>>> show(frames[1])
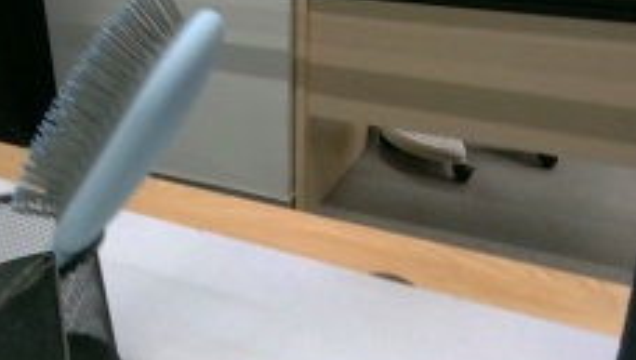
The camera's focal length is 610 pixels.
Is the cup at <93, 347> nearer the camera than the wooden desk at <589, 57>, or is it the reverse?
The cup is closer.
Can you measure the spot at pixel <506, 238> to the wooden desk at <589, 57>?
Close to 0.58 metres.
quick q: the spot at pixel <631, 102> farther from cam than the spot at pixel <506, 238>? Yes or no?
No
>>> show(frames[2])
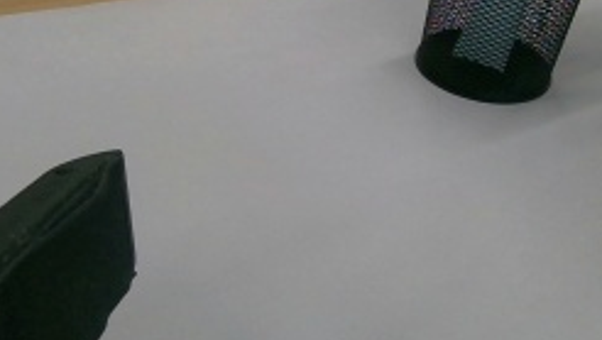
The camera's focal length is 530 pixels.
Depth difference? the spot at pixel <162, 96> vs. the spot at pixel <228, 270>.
The spot at pixel <162, 96> is 0.09 metres farther back.
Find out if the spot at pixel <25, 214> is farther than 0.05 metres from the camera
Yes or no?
Yes
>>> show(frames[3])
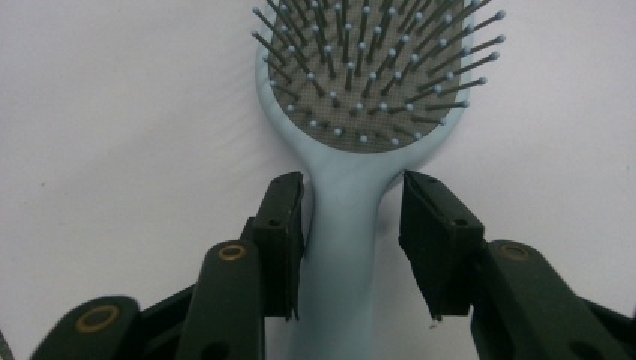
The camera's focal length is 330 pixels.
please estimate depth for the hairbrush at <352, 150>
0.09 metres or so.
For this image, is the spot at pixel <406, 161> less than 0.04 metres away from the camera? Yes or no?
No
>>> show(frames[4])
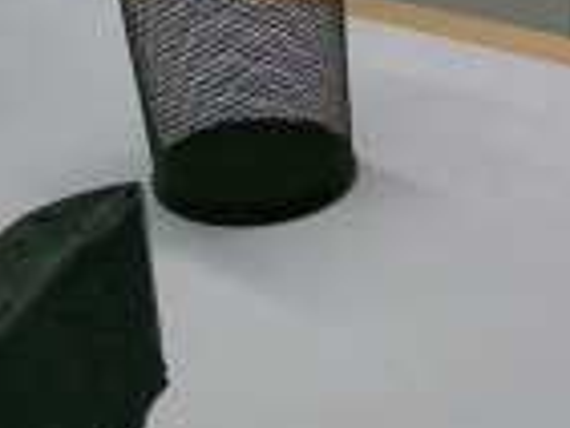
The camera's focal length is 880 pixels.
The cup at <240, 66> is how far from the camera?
0.31 metres, roughly.
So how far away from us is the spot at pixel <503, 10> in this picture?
Close to 1.59 metres.
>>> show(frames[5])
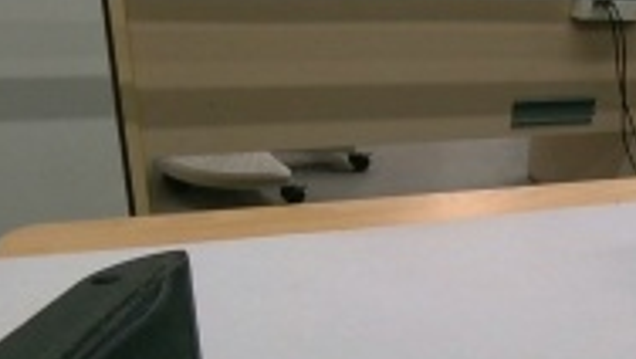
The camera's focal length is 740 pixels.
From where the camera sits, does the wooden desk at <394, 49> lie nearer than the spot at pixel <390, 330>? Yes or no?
No
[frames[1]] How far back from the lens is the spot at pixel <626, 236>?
1.72 metres.
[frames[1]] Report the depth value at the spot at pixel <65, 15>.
It's about 1.68 metres away.
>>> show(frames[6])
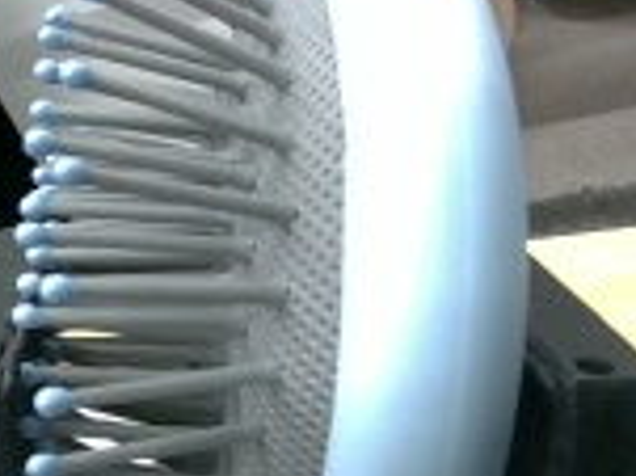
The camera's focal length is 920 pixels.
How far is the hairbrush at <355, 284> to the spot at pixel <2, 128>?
Somewhere around 1.48 metres.
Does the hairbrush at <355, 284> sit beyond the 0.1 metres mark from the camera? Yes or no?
No
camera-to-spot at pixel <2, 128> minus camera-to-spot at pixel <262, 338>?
1.36 metres.
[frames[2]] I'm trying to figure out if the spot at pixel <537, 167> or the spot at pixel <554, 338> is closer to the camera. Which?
It looks like the spot at pixel <554, 338> is nearer.
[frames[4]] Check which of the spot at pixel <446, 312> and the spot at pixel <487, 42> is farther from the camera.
Farther: the spot at pixel <487, 42>
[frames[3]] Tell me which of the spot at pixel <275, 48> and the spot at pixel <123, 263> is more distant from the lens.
The farther one is the spot at pixel <123, 263>.
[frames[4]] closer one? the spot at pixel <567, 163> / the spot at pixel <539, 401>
The spot at pixel <539, 401> is in front.
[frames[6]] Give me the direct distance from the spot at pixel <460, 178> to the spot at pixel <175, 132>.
Estimated: 0.03 metres.
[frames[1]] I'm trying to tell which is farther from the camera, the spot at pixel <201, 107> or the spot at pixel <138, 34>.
The spot at pixel <201, 107> sits farther back.
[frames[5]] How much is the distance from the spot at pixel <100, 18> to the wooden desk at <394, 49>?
Approximately 0.54 metres.
